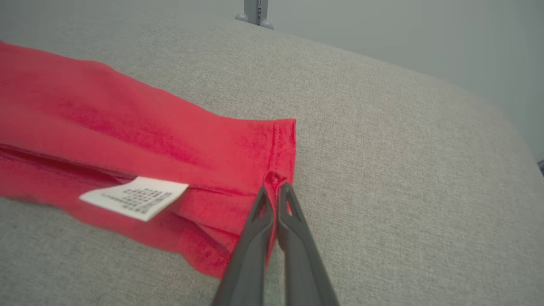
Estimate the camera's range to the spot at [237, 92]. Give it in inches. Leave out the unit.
7.5
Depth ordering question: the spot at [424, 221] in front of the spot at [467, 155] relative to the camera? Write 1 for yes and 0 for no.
1
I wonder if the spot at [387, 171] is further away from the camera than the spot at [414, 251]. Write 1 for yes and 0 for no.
1
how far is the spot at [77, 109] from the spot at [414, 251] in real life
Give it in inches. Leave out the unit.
9.6
